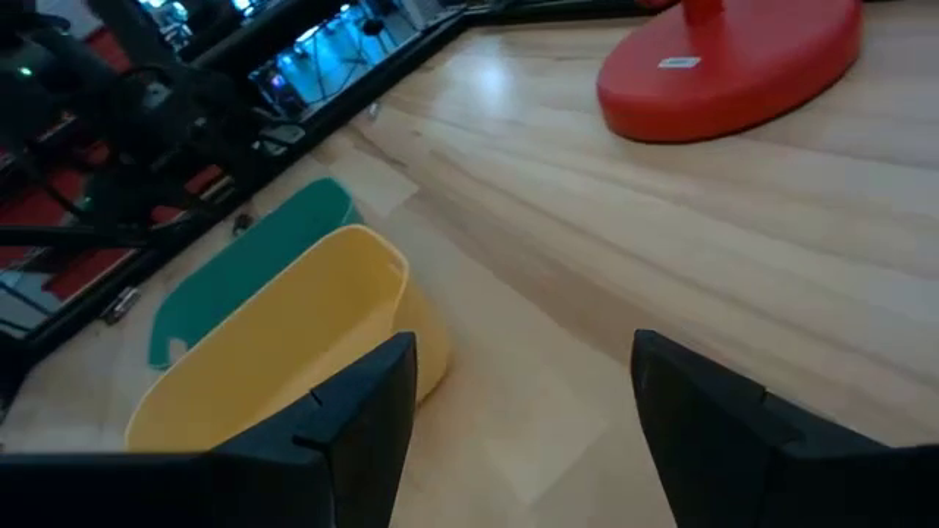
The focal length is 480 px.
the yellow tray at pixel (344,298) left-right relation to gripper = left
EE-frame vertical error the red lamp at pixel (728,59) (inches; count up as positive) = 2.8
lateral correction for the red lamp at pixel (728,59) = right
the yellow tray at pixel (344,298) offset from the gripper tips along pointing direction (inches) = 6.4
forward gripper travel left to the red lamp at pixel (728,59) (inches) = 7.6
